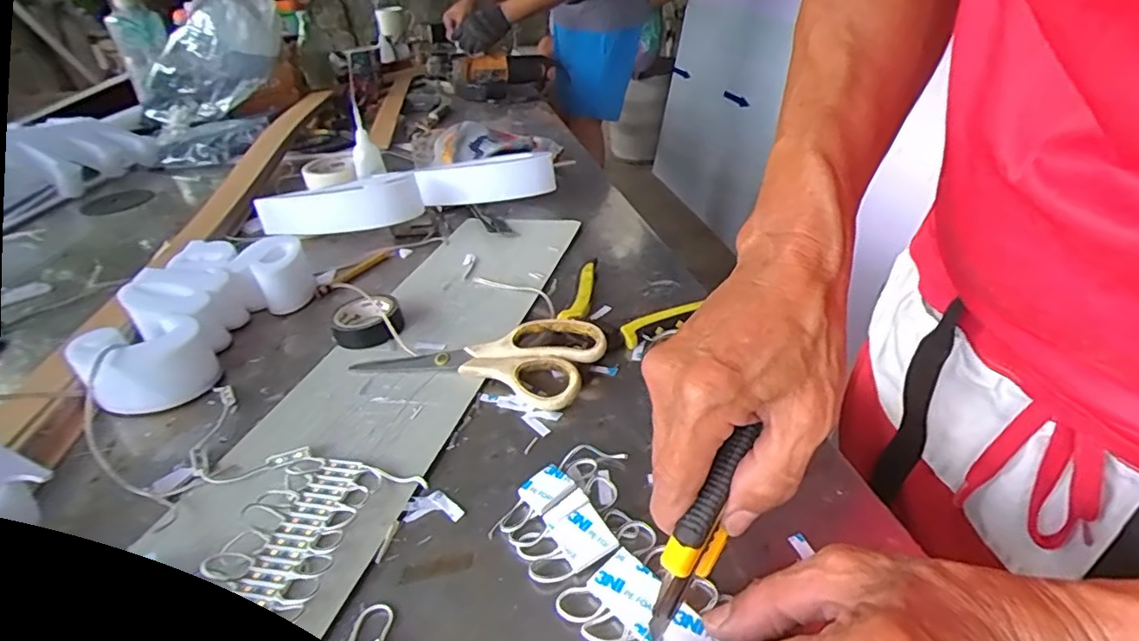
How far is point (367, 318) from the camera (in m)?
0.47
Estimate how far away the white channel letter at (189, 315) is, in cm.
49.1
